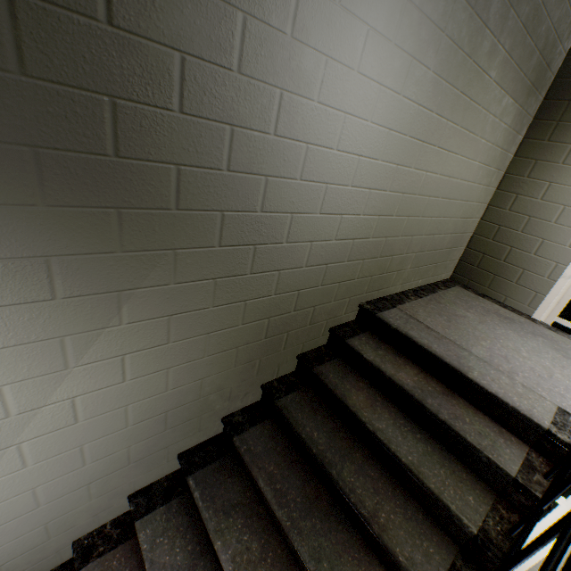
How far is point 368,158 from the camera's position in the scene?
165 cm

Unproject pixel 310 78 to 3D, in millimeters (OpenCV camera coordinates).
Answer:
(107, -868, 1199)

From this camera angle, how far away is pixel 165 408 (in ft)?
5.29

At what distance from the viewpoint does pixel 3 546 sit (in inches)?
54.7

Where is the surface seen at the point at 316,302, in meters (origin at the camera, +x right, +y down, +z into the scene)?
(0.22, 0.12, 2.02)

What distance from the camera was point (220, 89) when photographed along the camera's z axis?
101 centimetres

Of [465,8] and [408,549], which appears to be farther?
[465,8]

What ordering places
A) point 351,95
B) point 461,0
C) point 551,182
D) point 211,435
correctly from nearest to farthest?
point 351,95, point 461,0, point 211,435, point 551,182

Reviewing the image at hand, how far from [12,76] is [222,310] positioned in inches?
43.1

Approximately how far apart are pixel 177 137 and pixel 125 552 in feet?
7.45

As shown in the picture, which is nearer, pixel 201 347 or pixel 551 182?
pixel 201 347

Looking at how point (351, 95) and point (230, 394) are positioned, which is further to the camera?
point (230, 394)

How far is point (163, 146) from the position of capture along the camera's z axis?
3.25 ft

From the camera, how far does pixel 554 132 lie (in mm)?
2676

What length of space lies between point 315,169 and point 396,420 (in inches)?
63.7

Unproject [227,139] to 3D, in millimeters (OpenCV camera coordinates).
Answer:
(-224, -568, 1111)

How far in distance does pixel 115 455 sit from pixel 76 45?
179 centimetres

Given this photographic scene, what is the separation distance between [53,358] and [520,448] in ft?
7.85

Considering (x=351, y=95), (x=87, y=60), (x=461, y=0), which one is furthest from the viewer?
(x=461, y=0)

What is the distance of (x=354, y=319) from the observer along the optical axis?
2518mm

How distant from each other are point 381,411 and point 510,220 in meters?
2.57

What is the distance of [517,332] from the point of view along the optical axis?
2.58m

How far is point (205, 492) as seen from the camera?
1.73 metres
